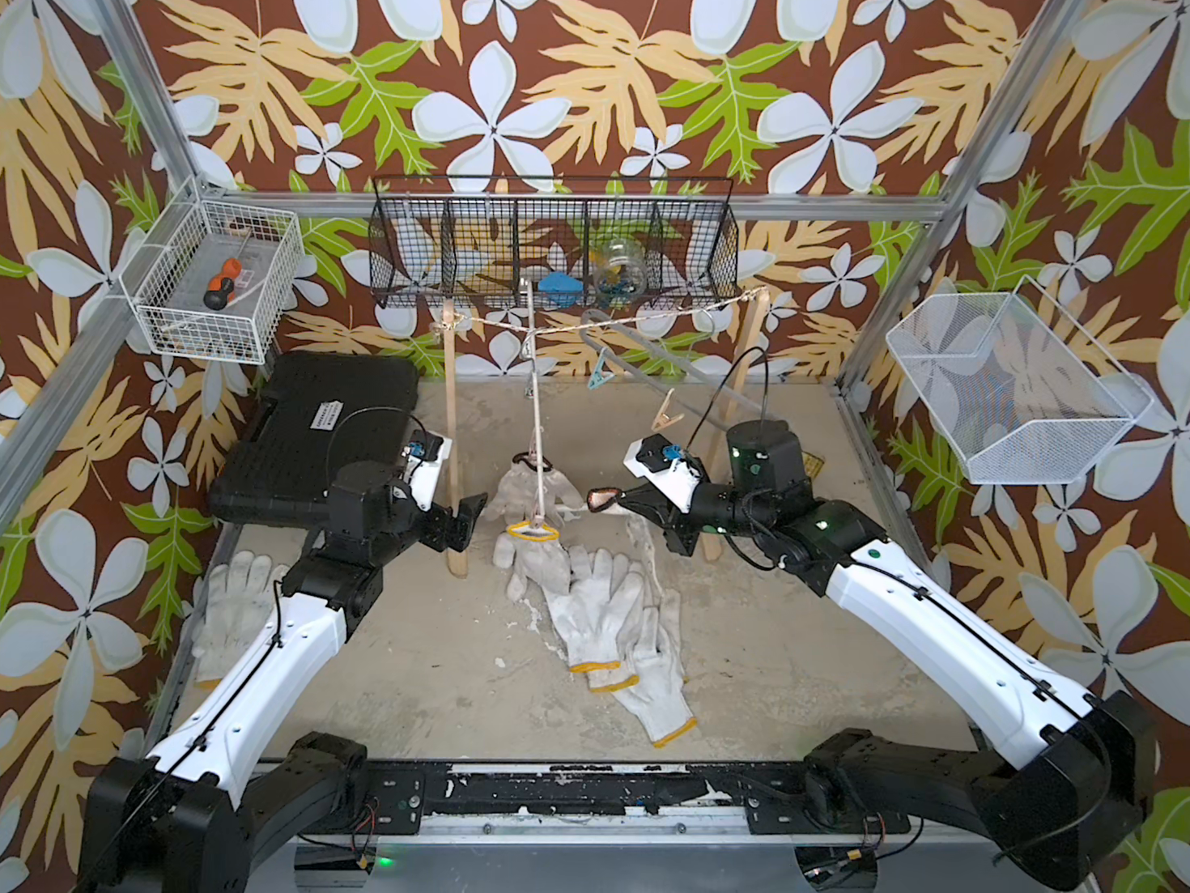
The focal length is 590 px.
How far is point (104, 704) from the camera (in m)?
0.75
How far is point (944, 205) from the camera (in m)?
0.95
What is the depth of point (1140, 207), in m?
0.66
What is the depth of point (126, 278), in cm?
77.9
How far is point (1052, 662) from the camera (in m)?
0.78
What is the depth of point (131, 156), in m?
0.81
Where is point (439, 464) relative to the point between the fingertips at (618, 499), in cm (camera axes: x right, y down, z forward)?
-21.9, -4.6, -4.0
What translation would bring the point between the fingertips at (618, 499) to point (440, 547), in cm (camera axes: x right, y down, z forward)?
-22.2, 5.8, -1.8
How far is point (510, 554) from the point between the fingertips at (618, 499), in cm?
23.5
